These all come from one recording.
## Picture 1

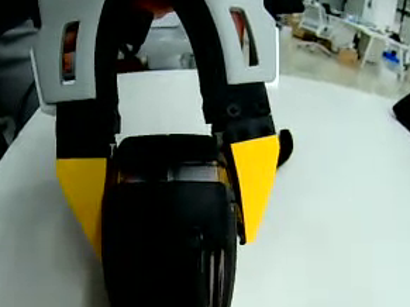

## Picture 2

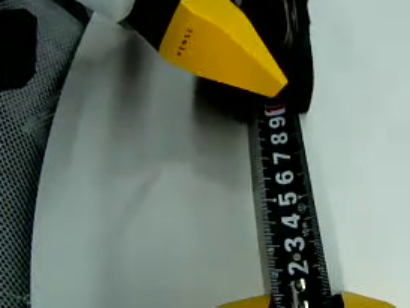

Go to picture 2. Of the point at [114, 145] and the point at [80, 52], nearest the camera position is the point at [114, 145].
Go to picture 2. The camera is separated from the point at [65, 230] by 18 centimetres.
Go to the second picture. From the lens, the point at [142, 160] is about 18 centimetres away.
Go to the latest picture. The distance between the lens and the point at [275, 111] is 15 centimetres.
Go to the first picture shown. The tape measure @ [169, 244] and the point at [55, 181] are 17 centimetres apart.
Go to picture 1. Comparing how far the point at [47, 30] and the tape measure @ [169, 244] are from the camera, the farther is the point at [47, 30].
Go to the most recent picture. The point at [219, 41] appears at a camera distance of 12 centimetres.
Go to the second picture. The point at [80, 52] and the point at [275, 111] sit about 19 centimetres from each other.
